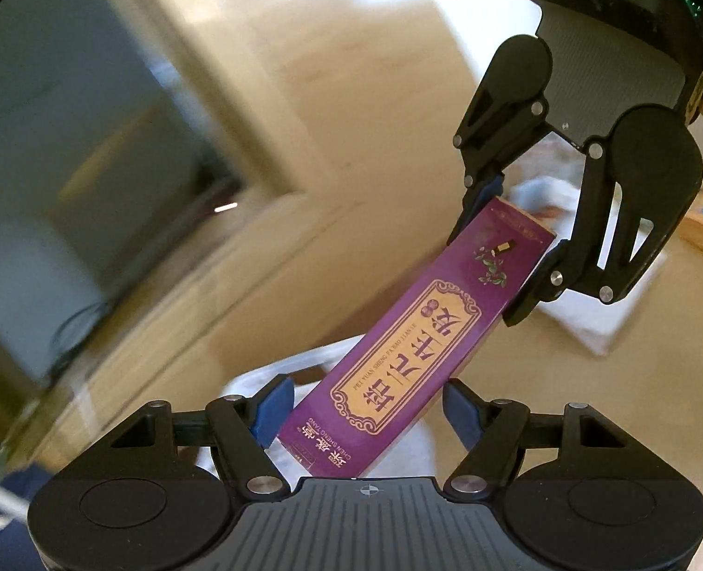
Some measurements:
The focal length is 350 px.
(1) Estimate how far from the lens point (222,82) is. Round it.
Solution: 31 centimeters
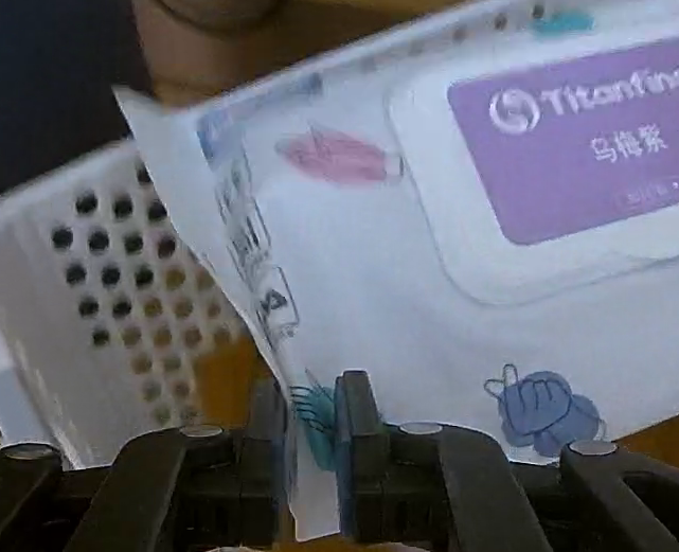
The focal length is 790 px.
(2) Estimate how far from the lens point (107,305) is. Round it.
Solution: 26 centimeters
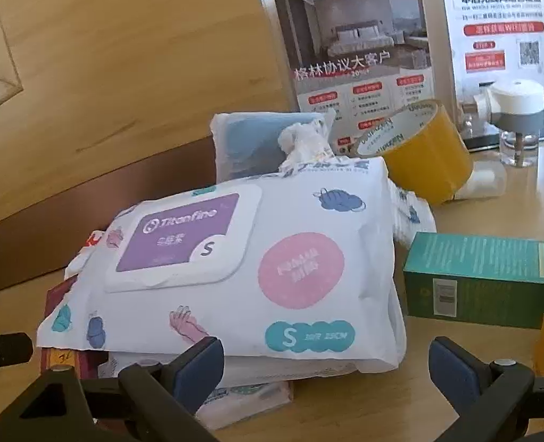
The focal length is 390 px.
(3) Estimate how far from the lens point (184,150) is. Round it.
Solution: 38 centimeters
